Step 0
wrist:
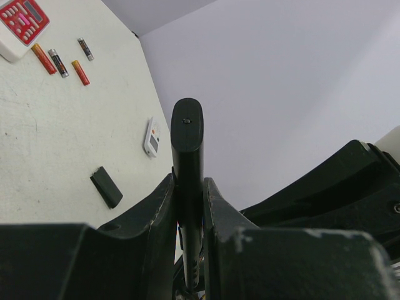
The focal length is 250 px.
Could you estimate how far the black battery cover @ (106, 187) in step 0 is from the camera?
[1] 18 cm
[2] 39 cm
2
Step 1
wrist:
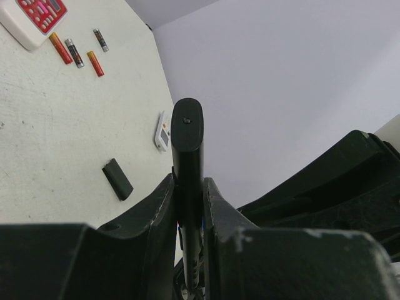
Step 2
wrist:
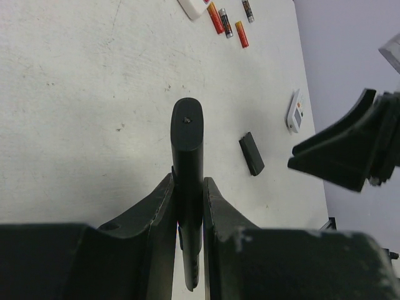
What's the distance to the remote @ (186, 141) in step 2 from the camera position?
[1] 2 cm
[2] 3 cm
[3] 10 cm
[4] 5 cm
3
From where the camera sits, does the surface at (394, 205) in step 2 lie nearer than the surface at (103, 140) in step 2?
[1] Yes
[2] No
2
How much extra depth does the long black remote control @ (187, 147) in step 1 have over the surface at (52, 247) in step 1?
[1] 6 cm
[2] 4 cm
1
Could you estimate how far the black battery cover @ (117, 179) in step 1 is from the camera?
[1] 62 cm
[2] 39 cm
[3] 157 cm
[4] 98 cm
2
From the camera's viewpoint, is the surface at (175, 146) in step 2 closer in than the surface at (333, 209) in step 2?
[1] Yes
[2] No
1
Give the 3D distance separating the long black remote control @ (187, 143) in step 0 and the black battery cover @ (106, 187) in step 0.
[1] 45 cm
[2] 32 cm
2
